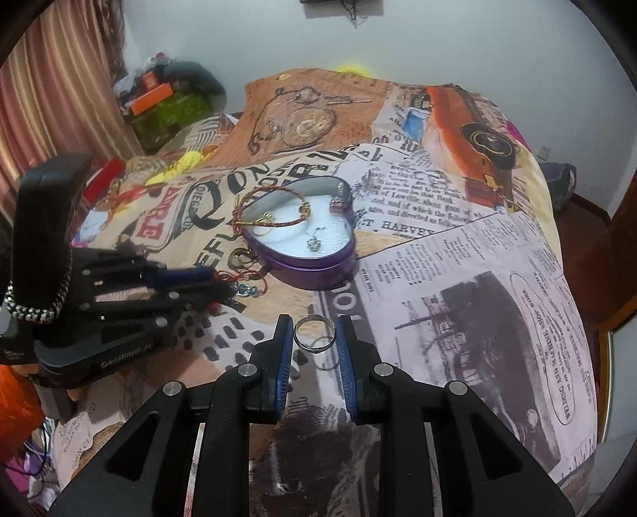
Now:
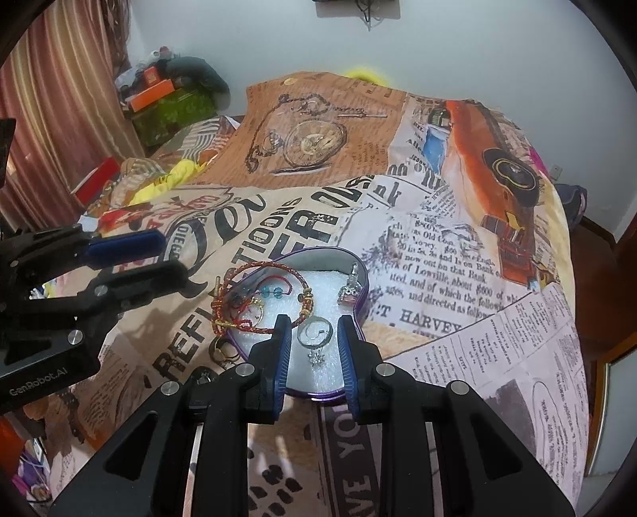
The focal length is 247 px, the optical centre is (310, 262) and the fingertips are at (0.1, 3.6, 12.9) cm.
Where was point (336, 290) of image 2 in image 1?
[328, 203]
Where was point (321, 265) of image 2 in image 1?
[316, 190]
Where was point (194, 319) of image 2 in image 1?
[215, 241]
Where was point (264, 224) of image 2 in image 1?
[270, 175]
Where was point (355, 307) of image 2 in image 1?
[343, 211]
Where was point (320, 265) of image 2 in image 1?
[315, 192]
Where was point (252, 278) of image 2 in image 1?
[263, 201]
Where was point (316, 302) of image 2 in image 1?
[313, 212]
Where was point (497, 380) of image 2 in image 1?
[473, 270]
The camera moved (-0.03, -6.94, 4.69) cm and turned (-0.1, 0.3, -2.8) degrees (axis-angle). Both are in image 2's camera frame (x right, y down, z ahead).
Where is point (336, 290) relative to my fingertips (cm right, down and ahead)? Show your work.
In image 1: (328, 203)
Lens distortion: small
Without the rotation = (328, 203) rotated by (0.1, -0.3, 2.8) degrees = (330, 203)
Parallax in y = 203 - 290 = -87 px
Pixels from centre = 203 - 262 = -59 px
Depth = (focal length · move down - pixels from centre · move ahead) / parallax = (247 · (-6.94) - (-59) · 4.69) / (-87) = (-1714.18 - (-276.71)) / (-87) = -1437.47 / (-87) = 16.5 cm
Right of the camera = (x - centre x) · depth / focal length = (336 - 310) · 16.5 / 247 = 1.7 cm
Down from the camera = (y - centre y) · depth / focal length = (290 - 262) · 16.5 / 247 = 1.9 cm
Offset = (right, down, depth) - fingertips = (1.7, 1.9, 16.5) - (0.1, 3.6, 12.9) = (1.6, -1.7, 3.6) cm
Between the fingers? no
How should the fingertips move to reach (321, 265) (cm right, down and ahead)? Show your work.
In image 1: (316, 190)
Lens distortion: small
Without the rotation = (316, 190) rotated by (0.1, -0.3, 2.8) degrees = (318, 190)
Parallax in y = 190 - 265 = -75 px
Pixels from centre = 190 - 262 = -72 px
Depth = (focal length · move down - pixels from centre · move ahead) / parallax = (247 · (-6.94) - (-72) · 4.69) / (-75) = (-1714.18 - (-337.68)) / (-75) = -1376.5 / (-75) = 18.4 cm
Right of the camera = (x - centre x) · depth / focal length = (321 - 310) · 18.4 / 247 = 0.8 cm
Down from the camera = (y - centre y) · depth / focal length = (265 - 262) · 18.4 / 247 = 0.2 cm
Offset = (right, down, depth) - fingertips = (0.8, 0.2, 18.4) - (0.1, 3.6, 12.9) = (0.7, -3.4, 5.5) cm
Between the fingers? no
